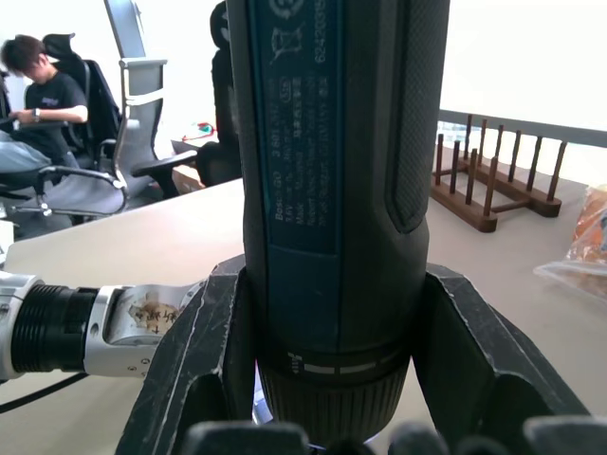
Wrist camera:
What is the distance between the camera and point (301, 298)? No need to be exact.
69 millimetres
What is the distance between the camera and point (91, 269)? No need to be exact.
488 millimetres
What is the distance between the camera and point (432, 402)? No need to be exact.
77 millimetres
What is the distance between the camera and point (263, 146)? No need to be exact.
62 millimetres
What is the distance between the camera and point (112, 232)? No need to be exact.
584 millimetres
